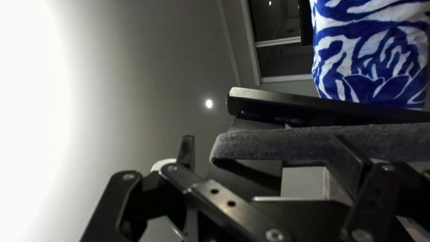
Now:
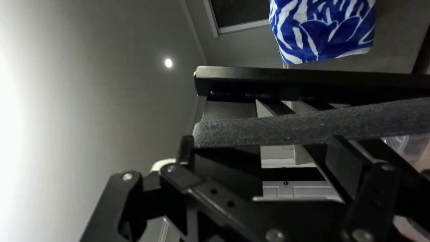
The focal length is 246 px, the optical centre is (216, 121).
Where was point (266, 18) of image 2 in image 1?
[309, 72]
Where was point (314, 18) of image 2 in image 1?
[359, 73]
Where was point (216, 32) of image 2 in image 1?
[259, 81]
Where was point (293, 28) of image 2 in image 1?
[336, 80]
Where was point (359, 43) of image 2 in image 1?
[408, 102]
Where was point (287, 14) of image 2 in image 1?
[330, 66]
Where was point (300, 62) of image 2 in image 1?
hidden
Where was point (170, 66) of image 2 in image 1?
[210, 106]
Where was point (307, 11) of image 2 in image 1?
[352, 65]
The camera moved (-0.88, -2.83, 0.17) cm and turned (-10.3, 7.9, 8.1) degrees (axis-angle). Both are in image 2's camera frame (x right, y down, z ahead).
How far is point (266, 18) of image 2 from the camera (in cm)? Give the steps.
Same point in image 1: (309, 72)
Lens distortion: small
With the camera's turn undone = (309, 72) rotated by (10.3, -7.9, -8.1) degrees = (265, 16)
Parallax in y = 16 - 18 = -2 px, too small to triangulate
Depth by eye ≈ 441.9 cm
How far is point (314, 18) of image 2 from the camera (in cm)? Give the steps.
Same point in image 1: (359, 73)
Lens distortion: small
With the camera's turn undone = (359, 73) rotated by (10.3, -7.9, -8.1) degrees = (313, 12)
Parallax in y = 12 - 18 = -6 px, too small to triangulate
Depth by eye ≈ 106.5 cm
